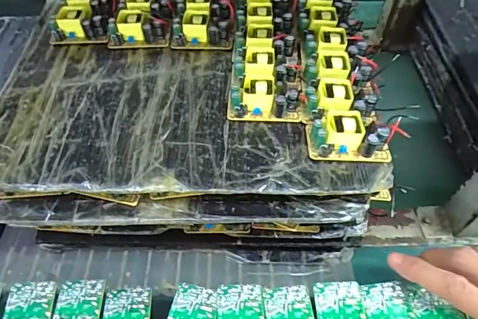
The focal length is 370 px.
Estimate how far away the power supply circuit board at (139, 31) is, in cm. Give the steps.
Endpoints: (108, 28), (170, 28)
True size ≈ 6.5 cm
Apparent size = 170 - 108 = 62 px
Distance = focal length · true size / apparent size = 370 · 6.5 / 62 = 38.8 cm
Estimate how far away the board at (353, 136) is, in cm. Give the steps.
Endpoints: (306, 141), (387, 145)
True size ≈ 6.5 cm
Apparent size = √((387 - 306)² + (145 - 141)²) = 81 px
Distance = focal length · true size / apparent size = 370 · 6.5 / 81 = 29.7 cm
